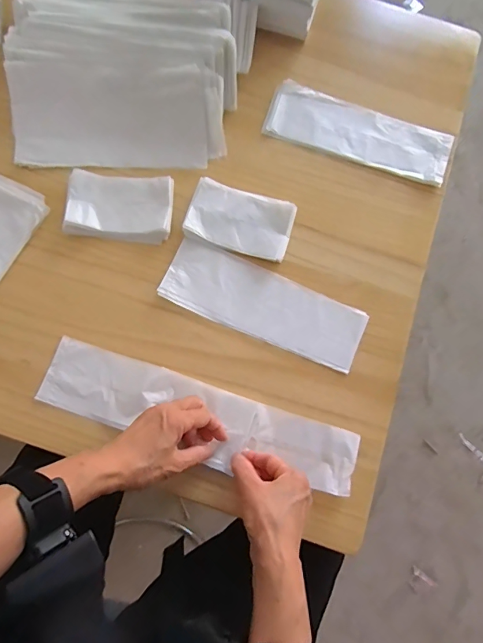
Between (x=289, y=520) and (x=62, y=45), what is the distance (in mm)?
599

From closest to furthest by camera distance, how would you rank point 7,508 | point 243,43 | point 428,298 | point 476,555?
1. point 7,508
2. point 243,43
3. point 476,555
4. point 428,298

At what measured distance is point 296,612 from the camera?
323 millimetres

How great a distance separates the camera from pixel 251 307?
0.530 meters

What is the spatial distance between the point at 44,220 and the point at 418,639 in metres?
1.014

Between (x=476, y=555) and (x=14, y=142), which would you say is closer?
(x=14, y=142)

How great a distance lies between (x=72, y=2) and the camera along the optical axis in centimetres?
53.3

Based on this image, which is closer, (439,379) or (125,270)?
(125,270)

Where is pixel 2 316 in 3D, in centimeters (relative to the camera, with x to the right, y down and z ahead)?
(-28.4, -0.6, 50.7)

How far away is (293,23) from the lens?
585 millimetres

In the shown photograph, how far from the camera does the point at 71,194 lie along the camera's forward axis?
53.3 centimetres

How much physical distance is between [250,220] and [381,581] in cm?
78.8

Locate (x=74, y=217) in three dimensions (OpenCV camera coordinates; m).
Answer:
(-0.203, -0.126, 0.518)

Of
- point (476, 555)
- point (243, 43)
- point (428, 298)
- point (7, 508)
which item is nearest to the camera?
point (7, 508)

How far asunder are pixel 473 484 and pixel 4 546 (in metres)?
0.935

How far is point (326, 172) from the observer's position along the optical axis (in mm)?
581

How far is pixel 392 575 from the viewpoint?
34.61 inches

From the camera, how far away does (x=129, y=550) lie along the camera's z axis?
34.23 inches

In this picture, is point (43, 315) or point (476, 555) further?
point (476, 555)

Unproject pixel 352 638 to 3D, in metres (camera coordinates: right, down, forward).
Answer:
(0.218, 0.627, 0.845)

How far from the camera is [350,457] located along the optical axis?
480 mm

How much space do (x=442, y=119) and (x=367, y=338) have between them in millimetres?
343

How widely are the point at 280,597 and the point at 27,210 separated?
0.497m
